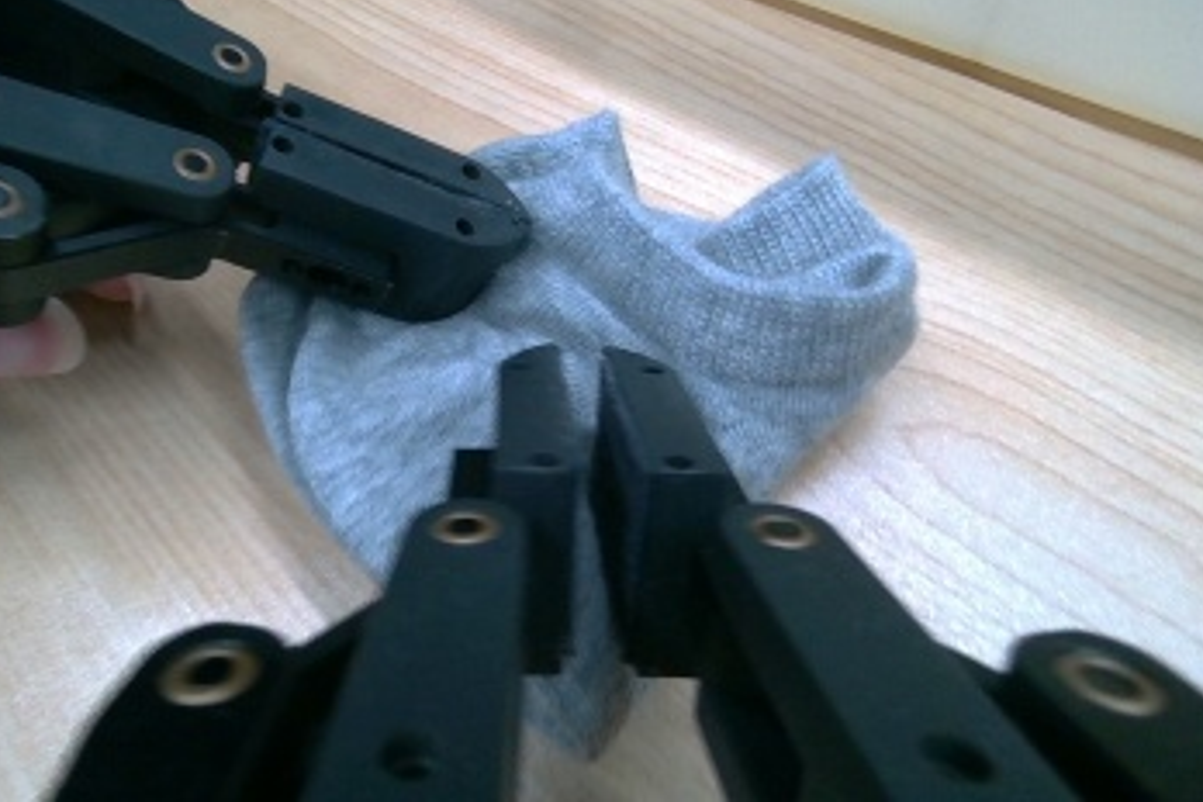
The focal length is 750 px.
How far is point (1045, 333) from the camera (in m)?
0.122
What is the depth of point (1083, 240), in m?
0.130
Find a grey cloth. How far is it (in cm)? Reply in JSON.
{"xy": [758, 299], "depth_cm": 8.8}
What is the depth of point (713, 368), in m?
0.094
